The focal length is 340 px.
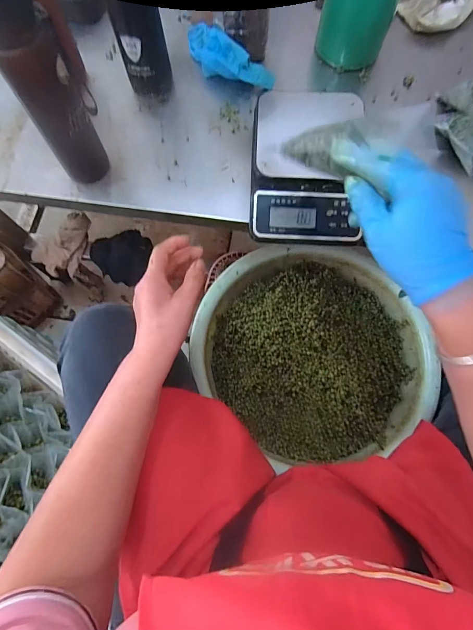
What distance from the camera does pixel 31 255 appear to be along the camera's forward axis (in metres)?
0.723

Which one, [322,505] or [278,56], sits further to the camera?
[278,56]

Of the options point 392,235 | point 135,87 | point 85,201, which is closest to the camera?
point 392,235

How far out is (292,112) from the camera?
46.5 centimetres

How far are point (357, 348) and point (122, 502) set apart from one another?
15.58 inches

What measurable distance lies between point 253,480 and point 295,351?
0.661 feet

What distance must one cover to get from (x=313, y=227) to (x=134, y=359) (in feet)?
0.924

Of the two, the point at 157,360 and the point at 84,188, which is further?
the point at 84,188

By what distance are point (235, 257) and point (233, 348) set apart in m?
0.156

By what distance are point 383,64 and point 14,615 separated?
79.4 centimetres

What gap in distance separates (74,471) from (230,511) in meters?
0.170

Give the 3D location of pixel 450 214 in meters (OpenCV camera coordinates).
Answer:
(0.154, -0.072, 0.244)

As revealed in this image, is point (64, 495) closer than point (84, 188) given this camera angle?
Yes

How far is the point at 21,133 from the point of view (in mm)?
519

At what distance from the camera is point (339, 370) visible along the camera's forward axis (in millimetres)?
511

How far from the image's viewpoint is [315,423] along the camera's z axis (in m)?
0.505

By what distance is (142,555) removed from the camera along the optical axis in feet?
1.107

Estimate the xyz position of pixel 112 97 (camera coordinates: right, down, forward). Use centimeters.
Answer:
(-19.7, -34.8, 54.1)

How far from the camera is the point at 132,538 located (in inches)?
13.30

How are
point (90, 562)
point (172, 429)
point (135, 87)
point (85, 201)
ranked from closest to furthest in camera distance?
point (90, 562) → point (172, 429) → point (85, 201) → point (135, 87)

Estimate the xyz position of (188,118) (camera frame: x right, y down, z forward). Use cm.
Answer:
(-7.5, -30.5, 52.7)

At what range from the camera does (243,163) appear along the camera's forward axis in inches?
19.54

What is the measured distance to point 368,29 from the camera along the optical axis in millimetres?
512
